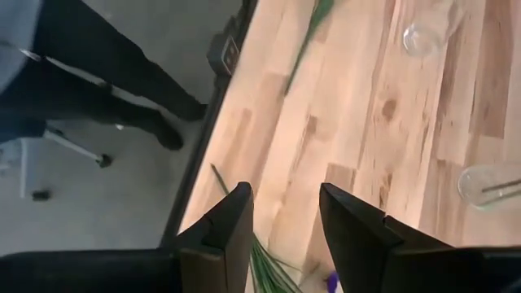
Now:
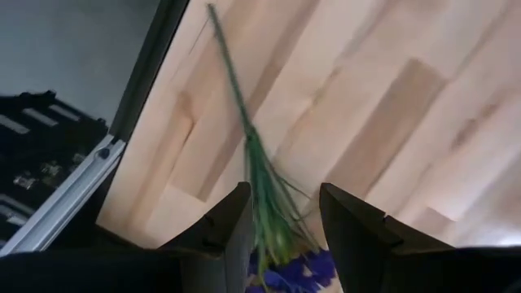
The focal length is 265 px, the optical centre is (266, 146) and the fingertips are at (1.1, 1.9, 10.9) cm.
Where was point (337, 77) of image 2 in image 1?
[292, 185]
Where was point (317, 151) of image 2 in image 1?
[294, 235]
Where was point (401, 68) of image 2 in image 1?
[326, 170]
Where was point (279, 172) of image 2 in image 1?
[273, 256]
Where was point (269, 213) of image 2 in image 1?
[272, 287]
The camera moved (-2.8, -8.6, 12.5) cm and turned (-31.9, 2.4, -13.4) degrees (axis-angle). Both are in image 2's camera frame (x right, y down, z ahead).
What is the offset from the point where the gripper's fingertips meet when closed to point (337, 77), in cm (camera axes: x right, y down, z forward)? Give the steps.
Match in image 1: (292, 185)
Lens distortion: small
With the camera's turn undone = (292, 185) rotated by (31.9, -2.4, 13.4) degrees = (290, 36)
Shift in x = 290 − 337 = -47 px
Pixels from centre = 290 − 266 = 24 px
Depth = (focal length × move right − pixels from centre × move ahead) / shift = (265 × (-2.8) − 24 × 12.5) / (-47) = (-742 − 300) / (-47) = -1042 / (-47) = 22.2 cm
Right of the camera = (x − centre x) × depth / focal length = (337 − 266) × 22.2 / 265 = 5.9 cm
Down from the camera = (y − centre y) × depth / focal length = (77 − 146) × 22.2 / 265 = -5.8 cm
From the fingertips = (right, down, depth) − fingertips = (5.9, -5.8, 22.2) − (1.1, 1.9, 10.9) = (4.8, -7.7, 11.3) cm
Is that point where the fingertips would close? no
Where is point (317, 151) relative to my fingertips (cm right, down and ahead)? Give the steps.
Match in image 1: (294, 235)
Lens distortion: small
With the camera's turn undone = (294, 235) rotated by (31.9, -2.4, 13.4) degrees = (279, 87)
Shift in y = 87 − 151 = -64 px
Pixels from centre = 87 − 146 = -59 px
Depth = (focal length × move down − pixels from centre × move ahead) / shift = (265 × (-8.6) − (-59) × 12.5) / (-64) = (-2279 − (-737.5)) / (-64) = -1541.5 / (-64) = 24.1 cm
Right of the camera = (x − centre x) × depth / focal length = (317 − 266) × 24.1 / 265 = 4.6 cm
Down from the camera = (y − centre y) × depth / focal length = (151 − 146) × 24.1 / 265 = 0.5 cm
From the fingertips = (right, down, depth) − fingertips = (4.6, 0.5, 24.1) − (1.1, 1.9, 10.9) = (3.5, -1.4, 13.2) cm
Is that point where the fingertips would close? no
